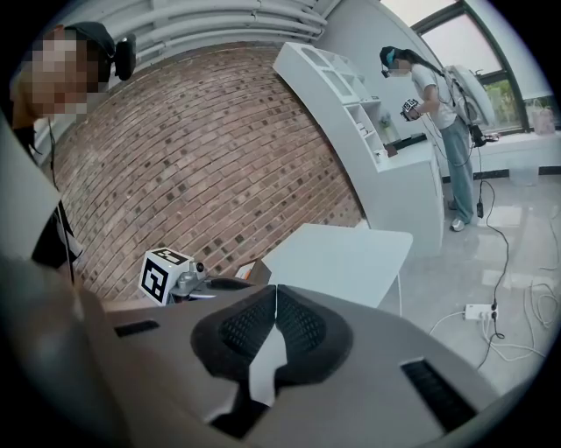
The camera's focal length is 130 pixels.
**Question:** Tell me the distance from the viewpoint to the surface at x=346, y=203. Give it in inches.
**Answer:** 41.8 inches

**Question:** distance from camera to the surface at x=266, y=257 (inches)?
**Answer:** 28.9 inches

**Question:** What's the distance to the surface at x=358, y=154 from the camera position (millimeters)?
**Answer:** 804 millimeters

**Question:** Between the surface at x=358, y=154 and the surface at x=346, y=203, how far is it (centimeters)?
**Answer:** 41.3 centimeters

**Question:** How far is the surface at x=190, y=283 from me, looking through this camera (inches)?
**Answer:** 6.7 inches

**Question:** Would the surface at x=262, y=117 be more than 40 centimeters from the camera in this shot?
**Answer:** yes

